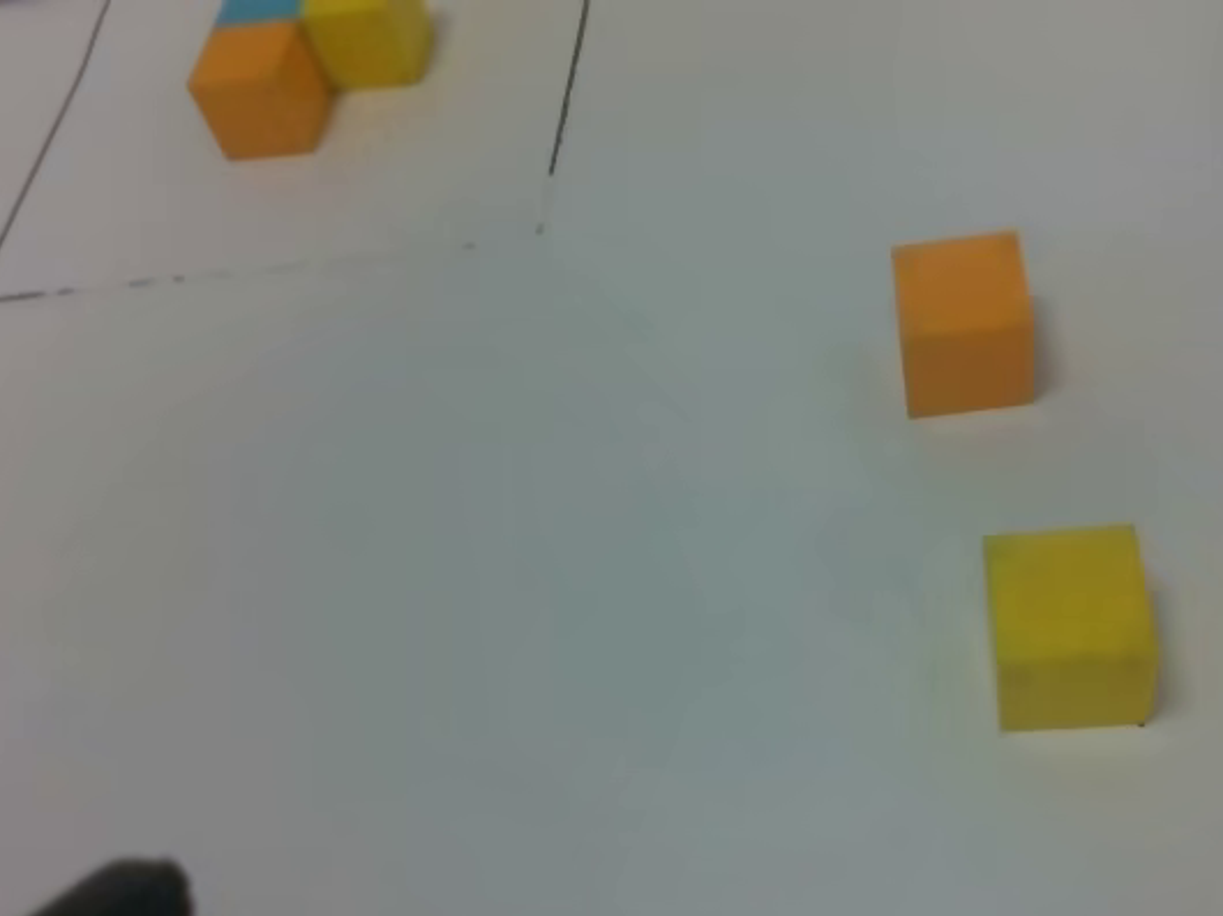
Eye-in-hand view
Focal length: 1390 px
(1) Quick one: the orange cube at (x=965, y=321) wider than 3 cm?
Solution: yes
(2) Answer up or down. In the frame, which way is the yellow cube at (x=1074, y=626) from the orange cube at (x=965, y=321)?
Solution: down
(3) In which horizontal direction must the orange cube at (x=965, y=321) be translated to be centred in the frame?
Solution: left
(4) Is it left or right that the yellow cube at (x=1074, y=626) needs to move in order to be horizontally centred in the image?
Solution: left
